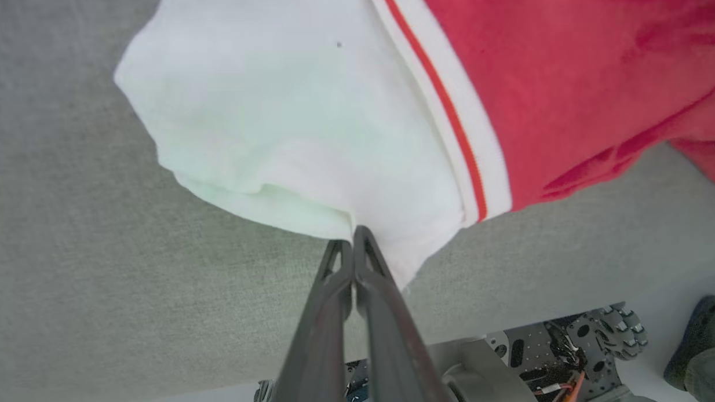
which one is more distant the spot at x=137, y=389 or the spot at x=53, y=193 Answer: spot at x=137, y=389
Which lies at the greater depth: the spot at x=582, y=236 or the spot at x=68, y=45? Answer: spot at x=582, y=236
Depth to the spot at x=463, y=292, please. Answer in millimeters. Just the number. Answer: 184
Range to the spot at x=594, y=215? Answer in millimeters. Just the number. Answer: 171
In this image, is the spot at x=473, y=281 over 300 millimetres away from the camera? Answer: No
